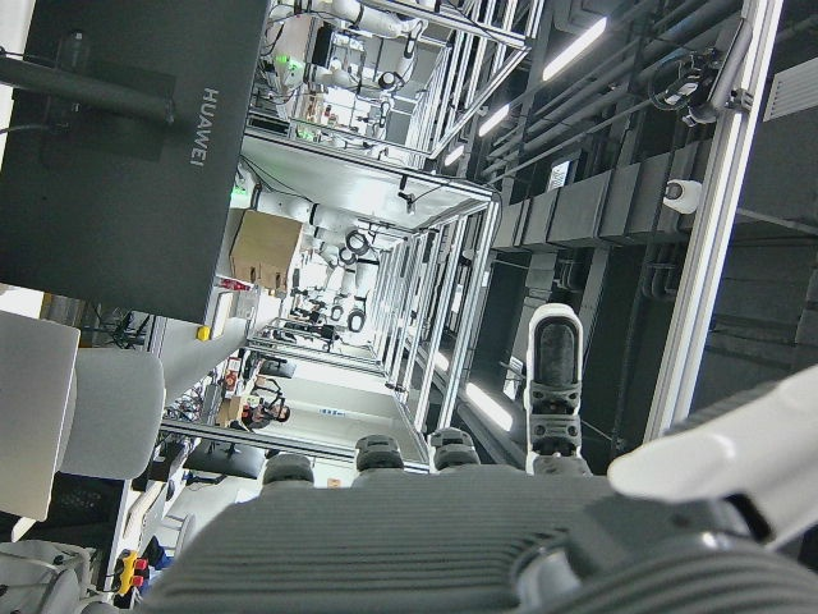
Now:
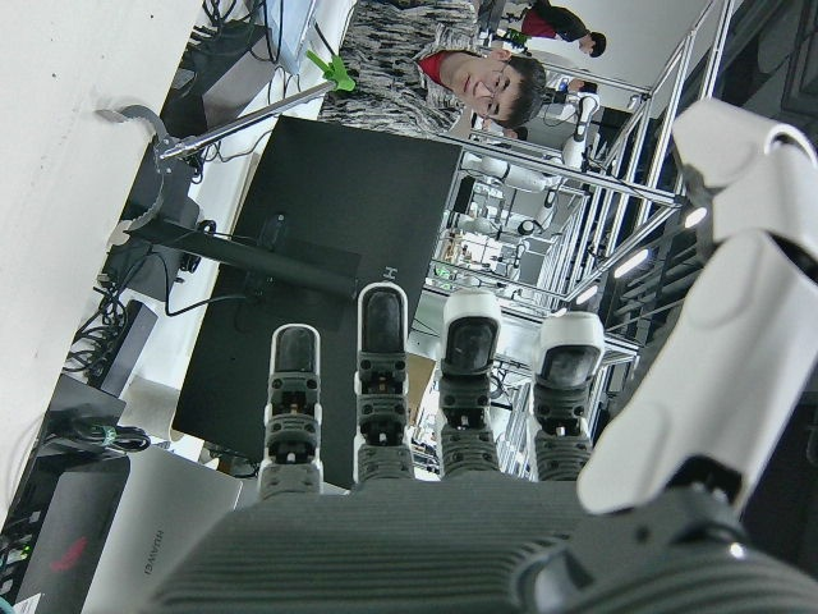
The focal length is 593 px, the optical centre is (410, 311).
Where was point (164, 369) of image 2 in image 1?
out of view
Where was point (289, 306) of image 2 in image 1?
[101, 137]
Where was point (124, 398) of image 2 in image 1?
out of view
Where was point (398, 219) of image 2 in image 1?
[212, 34]
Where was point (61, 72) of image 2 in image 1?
out of view
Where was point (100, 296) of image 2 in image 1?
out of view
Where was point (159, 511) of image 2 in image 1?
out of view
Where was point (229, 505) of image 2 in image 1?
[69, 354]
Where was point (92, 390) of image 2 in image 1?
out of view
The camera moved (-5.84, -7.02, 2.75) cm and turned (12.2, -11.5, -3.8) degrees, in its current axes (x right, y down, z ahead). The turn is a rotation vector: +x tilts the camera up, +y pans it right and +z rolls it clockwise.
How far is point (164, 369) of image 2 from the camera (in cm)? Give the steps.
Match in image 1: out of view, so can't triangulate
Estimated depth: about 103.1 cm
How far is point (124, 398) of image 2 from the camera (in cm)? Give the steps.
Match in image 1: out of view, so can't triangulate
Estimated depth: about 92.0 cm
